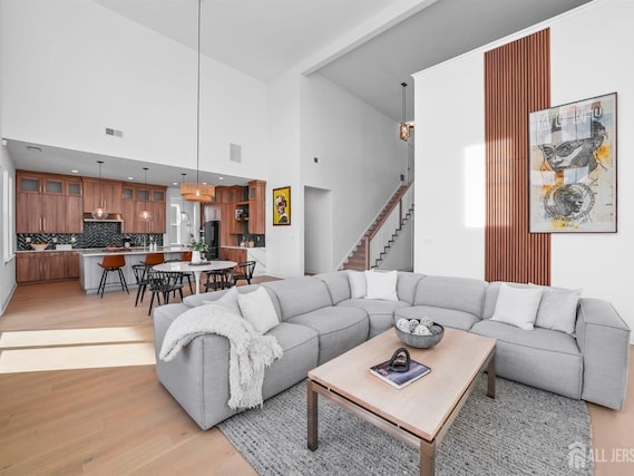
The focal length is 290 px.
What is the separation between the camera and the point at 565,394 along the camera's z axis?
2211 millimetres

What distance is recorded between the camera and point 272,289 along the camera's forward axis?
3.15 metres

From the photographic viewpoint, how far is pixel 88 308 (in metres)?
5.11

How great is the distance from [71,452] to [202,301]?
1.18 m

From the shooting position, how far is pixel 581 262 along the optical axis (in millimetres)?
3665

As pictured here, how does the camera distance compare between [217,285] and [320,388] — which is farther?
[217,285]

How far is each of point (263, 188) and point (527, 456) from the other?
7.78 m

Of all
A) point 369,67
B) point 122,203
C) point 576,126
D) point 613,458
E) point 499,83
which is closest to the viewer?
point 613,458

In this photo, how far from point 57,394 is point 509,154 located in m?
5.93

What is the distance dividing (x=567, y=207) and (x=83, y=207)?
10791 mm

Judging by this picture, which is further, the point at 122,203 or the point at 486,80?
the point at 122,203

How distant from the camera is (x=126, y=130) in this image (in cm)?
597

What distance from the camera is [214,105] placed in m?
7.24

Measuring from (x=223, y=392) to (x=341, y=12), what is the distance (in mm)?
6544

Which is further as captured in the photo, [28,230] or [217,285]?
[28,230]

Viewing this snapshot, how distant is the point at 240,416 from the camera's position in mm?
2132

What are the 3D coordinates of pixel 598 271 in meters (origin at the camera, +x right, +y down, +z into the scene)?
(3.61, 0.43, 3.54)

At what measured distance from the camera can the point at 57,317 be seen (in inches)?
181

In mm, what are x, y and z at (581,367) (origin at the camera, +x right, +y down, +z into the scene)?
(2046, 999, 2147)

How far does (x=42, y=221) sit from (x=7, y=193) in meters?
2.50

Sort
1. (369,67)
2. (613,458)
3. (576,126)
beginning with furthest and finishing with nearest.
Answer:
(369,67) > (576,126) > (613,458)

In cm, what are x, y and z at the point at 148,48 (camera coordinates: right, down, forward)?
(-351, -398, 625)

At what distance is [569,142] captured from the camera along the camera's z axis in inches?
146
